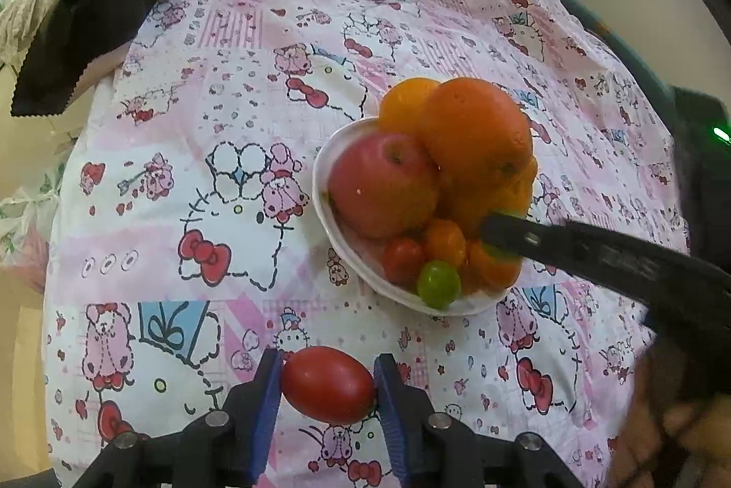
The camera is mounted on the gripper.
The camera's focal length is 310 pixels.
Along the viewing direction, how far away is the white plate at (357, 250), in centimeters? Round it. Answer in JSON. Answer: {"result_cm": 22}
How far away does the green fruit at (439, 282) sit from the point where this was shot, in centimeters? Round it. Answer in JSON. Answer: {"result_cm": 20}
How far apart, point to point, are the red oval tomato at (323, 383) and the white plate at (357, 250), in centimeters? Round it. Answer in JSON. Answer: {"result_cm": 13}
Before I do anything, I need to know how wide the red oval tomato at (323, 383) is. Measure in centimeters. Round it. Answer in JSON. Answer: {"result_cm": 4}
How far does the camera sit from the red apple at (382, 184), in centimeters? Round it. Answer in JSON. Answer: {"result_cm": 19}
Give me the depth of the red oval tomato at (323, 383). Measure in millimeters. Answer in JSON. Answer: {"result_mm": 107}
